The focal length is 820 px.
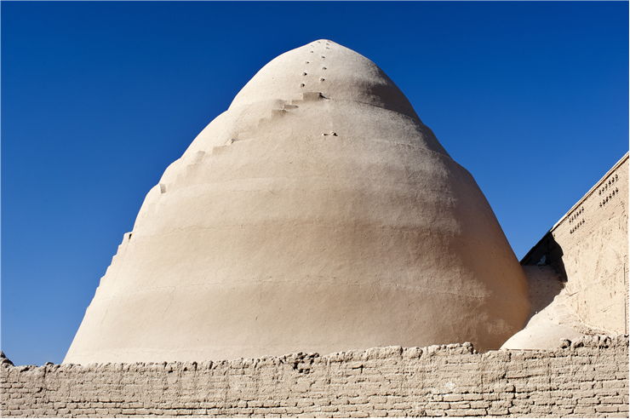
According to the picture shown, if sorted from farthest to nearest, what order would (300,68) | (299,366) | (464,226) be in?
(300,68), (464,226), (299,366)

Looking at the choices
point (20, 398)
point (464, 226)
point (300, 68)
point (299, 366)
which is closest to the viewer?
point (299, 366)

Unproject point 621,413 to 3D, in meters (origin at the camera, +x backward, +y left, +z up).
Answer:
(-9.02, -3.39, -2.25)

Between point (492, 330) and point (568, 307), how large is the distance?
6.33 ft

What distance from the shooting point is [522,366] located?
383 inches

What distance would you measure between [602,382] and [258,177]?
8.46m

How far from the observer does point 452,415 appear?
10.1m

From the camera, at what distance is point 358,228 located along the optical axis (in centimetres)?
1502

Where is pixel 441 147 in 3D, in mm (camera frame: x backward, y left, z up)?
(-18234, -2818, 1376)

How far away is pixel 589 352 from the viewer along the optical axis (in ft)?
30.7

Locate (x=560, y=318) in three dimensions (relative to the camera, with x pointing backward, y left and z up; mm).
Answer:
(-15148, -4549, -2026)

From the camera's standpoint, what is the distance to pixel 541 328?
14164 mm

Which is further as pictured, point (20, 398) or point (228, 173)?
point (228, 173)

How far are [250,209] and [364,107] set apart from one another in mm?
4123

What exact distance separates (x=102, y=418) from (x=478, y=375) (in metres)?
6.06

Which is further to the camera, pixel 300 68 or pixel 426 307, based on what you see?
pixel 300 68

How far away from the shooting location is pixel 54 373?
13289mm

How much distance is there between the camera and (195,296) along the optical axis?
14555 millimetres

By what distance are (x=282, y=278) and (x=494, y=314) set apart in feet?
12.9

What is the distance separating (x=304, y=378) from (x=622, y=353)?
421 centimetres

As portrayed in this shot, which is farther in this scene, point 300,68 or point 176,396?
point 300,68

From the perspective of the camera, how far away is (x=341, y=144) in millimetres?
16453

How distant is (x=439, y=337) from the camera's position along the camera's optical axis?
13961mm
